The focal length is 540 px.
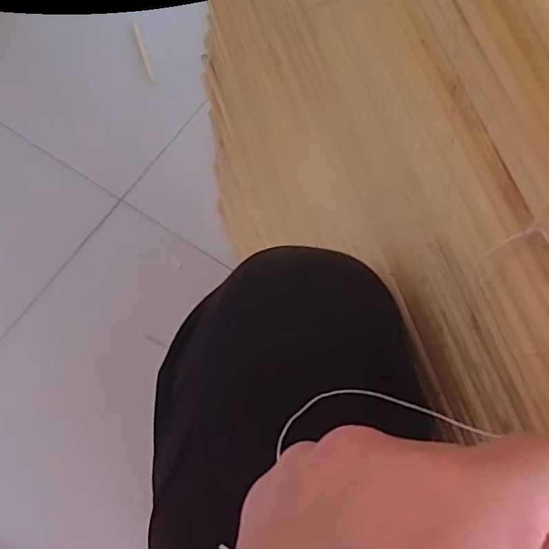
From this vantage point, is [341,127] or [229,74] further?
[229,74]

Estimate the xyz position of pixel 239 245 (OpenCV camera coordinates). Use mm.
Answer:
(-43, -35, 664)

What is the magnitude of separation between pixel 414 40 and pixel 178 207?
52.7 cm

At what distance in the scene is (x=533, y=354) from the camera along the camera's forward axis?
219 mm

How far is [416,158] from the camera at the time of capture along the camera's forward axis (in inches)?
10.29

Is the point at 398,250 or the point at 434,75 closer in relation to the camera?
the point at 434,75

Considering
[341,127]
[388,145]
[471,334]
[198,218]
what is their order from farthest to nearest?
1. [198,218]
2. [341,127]
3. [388,145]
4. [471,334]

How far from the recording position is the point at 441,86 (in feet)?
0.753

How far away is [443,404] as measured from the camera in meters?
0.296

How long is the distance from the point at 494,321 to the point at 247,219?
397mm

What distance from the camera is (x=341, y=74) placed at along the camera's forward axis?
1.029 ft

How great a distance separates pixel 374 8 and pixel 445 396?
0.203m

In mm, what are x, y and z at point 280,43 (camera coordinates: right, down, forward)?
(4, -167, 392)

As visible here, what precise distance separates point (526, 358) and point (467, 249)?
0.171ft

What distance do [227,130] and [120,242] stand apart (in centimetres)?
24.0

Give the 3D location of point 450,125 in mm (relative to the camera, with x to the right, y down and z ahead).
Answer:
(75, -63, 231)

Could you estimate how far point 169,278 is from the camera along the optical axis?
709 millimetres

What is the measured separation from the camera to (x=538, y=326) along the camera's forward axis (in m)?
0.212

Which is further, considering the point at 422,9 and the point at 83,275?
the point at 83,275

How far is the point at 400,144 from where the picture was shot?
0.273 meters

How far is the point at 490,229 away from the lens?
0.225m

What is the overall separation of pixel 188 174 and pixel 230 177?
0.138m

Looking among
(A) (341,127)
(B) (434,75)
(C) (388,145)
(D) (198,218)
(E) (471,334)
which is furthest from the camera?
(D) (198,218)
